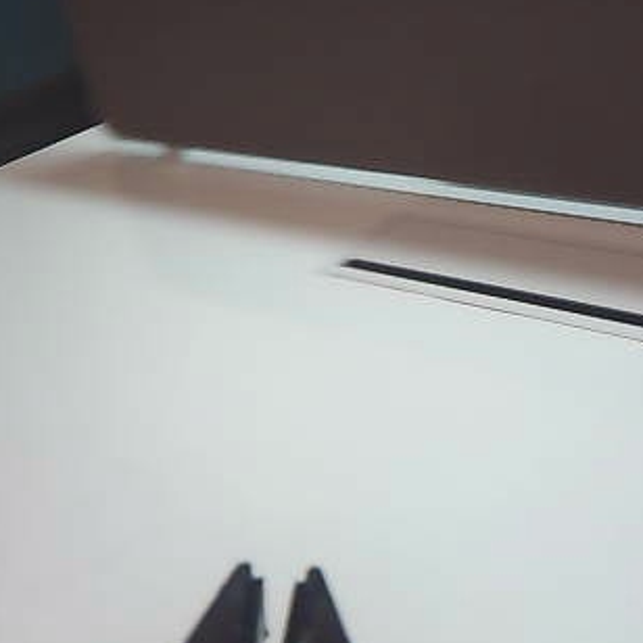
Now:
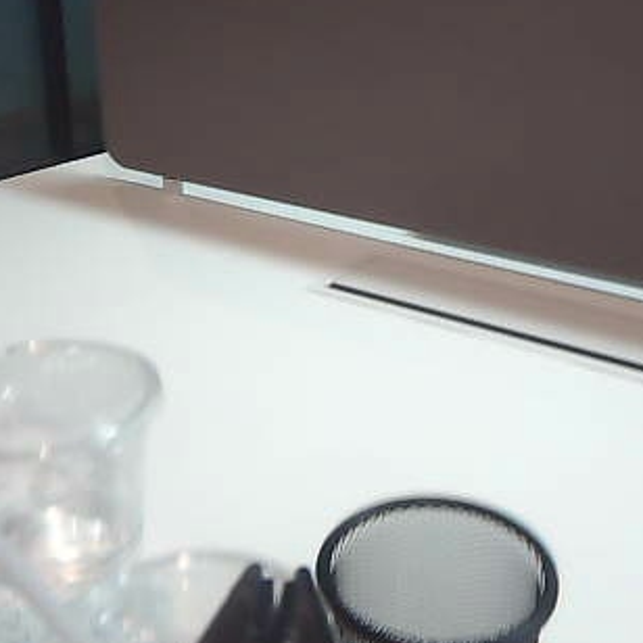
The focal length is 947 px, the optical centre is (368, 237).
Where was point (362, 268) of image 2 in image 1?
[383, 234]
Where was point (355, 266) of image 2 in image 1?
[375, 232]
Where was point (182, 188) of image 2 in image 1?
[182, 157]
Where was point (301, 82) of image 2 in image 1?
[289, 19]
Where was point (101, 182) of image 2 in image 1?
[98, 159]
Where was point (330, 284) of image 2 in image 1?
[349, 262]
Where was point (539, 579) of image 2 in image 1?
out of view
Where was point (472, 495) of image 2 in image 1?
[508, 562]
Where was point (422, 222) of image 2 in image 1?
[451, 170]
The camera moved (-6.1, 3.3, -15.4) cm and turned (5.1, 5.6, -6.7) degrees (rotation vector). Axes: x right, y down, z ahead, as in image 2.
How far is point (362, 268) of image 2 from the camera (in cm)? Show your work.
In image 1: (383, 234)
Lens distortion: small
With the camera's turn undone = (383, 234) rotated by (-5.1, -5.6, 6.7) degrees = (286, 315)
Shift in x = 286 - 362 = -76 px
Pixels from centre = 286 - 368 = -82 px
Depth = (focal length * move right - pixels from centre * move ahead) / shift = (947 * (-6.1) - (-82) * (-15.4)) / (-76) = (-5776.7 - 1262.8) / (-76) = -7039.5 / (-76) = 92.6 cm
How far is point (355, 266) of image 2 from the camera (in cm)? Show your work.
In image 1: (375, 232)
Lens distortion: small
With the camera's turn undone = (375, 232) rotated by (-5.1, -5.6, 6.7) degrees = (278, 312)
Shift in x = 278 - 355 = -77 px
Pixels from centre = 278 - 368 = -90 px
Depth = (focal length * move right - pixels from centre * move ahead) / shift = (947 * (-6.1) - (-90) * (-15.4)) / (-77) = (-5776.7 - 1386) / (-77) = -7162.7 / (-77) = 93.0 cm
